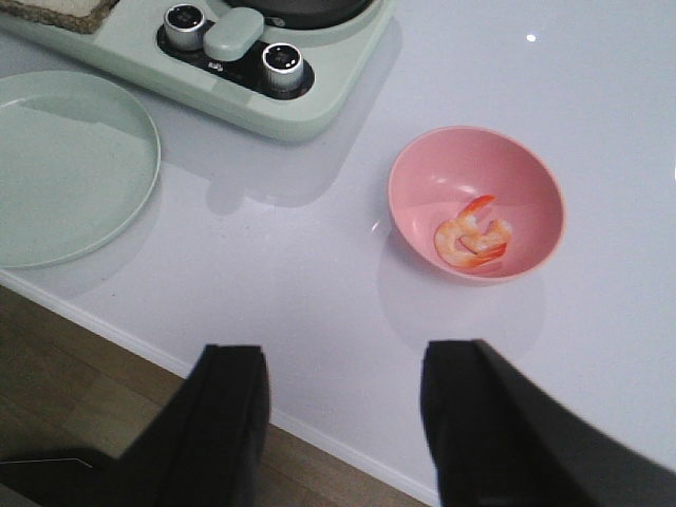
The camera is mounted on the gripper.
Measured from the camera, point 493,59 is 53.6 centimeters away.
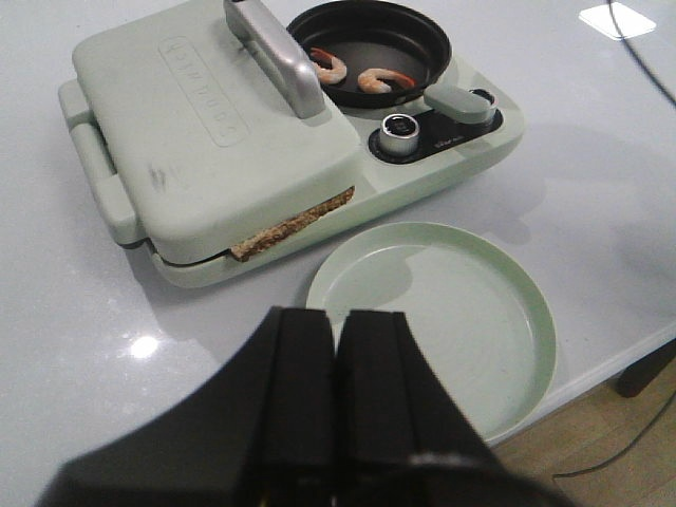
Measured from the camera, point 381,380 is 8.7 centimeters away.
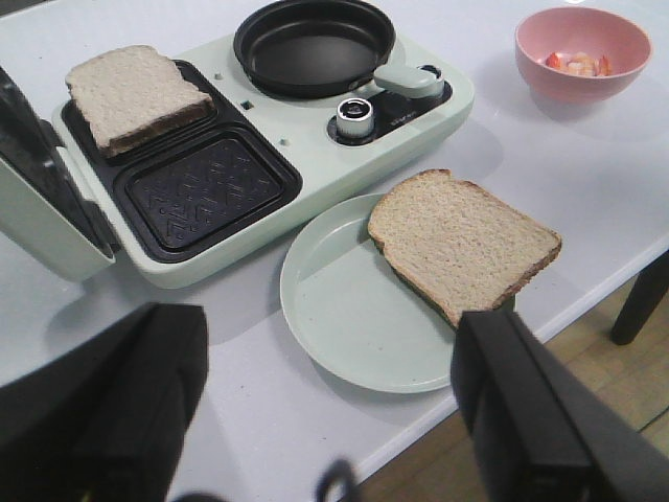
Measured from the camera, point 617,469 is 6.8 centimeters away.
